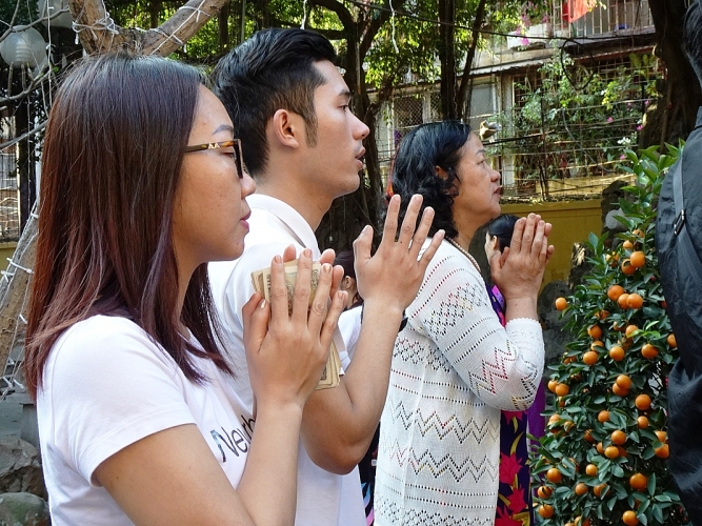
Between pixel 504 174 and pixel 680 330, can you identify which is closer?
pixel 680 330

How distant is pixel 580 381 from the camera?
2.06 m

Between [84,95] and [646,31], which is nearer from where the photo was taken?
[84,95]

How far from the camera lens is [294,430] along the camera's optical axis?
1.05m

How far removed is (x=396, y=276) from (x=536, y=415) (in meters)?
1.72

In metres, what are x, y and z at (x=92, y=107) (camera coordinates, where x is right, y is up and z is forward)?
(-0.35, 0.21, 1.09)

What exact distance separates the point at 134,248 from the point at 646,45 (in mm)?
9567

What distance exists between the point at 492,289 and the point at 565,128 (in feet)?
27.3

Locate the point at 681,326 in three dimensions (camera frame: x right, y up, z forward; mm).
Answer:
(631, -122, 1552)

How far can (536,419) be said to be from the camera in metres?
2.97

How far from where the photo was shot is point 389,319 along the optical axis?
55.9 inches

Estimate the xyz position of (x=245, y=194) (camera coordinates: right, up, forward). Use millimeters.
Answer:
(-157, 103, 1207)

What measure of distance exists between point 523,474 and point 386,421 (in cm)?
39

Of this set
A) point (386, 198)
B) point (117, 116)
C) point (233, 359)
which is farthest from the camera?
point (386, 198)

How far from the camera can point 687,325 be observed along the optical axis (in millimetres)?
1524

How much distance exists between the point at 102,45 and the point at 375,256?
4.87 ft

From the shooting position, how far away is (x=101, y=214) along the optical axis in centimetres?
107

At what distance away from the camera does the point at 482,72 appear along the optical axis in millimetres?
12738

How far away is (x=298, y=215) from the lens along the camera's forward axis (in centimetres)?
155

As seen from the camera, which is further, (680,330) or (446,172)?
(446,172)

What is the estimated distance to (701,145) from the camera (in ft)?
5.17

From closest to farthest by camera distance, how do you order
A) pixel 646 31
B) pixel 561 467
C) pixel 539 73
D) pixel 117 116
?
pixel 117 116 < pixel 561 467 < pixel 646 31 < pixel 539 73

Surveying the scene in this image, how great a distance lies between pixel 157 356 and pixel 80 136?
0.32 meters
